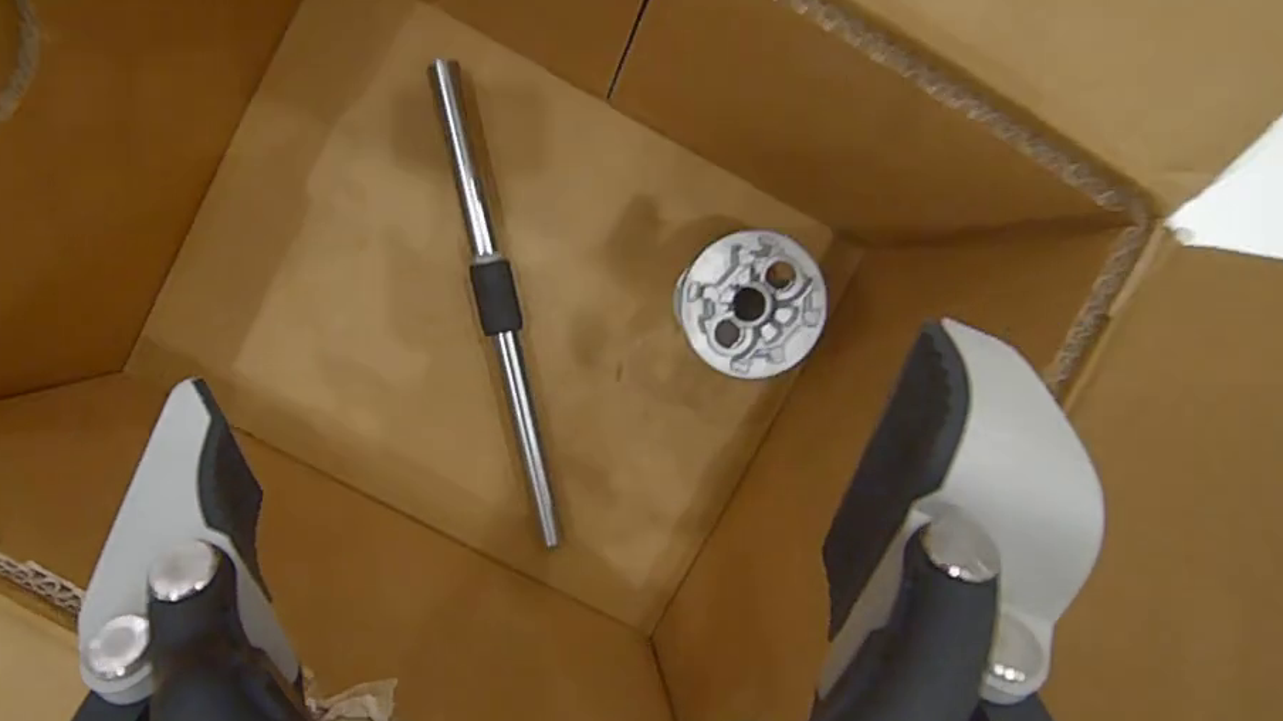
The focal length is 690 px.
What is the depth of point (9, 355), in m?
0.241
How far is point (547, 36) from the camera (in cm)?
27.4
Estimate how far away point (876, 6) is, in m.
0.159
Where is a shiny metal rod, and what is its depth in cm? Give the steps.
Location: (493, 284)
Edges: (440, 60), (554, 546)
Apparent span = √((554 − 440)² + (546 − 60)²) = 499 px
Physical span ≈ 22.4 cm
Distance = focal length × physical span / apparent span = 690 × 22.4 / 499 = 31.0 cm
